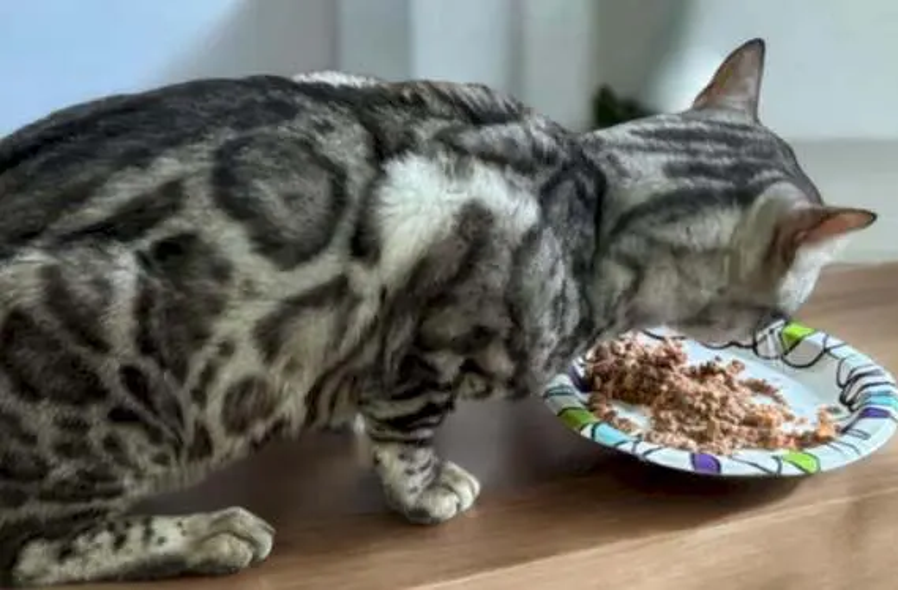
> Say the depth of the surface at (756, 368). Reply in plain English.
Maybe 1.30 m.
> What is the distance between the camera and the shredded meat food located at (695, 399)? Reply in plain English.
Roughly 1.24 m from the viewpoint.
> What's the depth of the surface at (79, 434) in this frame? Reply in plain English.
The surface at (79, 434) sits about 1.07 m away.
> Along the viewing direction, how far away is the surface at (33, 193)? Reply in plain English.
1.07 m, roughly.
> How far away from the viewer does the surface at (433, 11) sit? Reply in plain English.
That's 1.42 m.
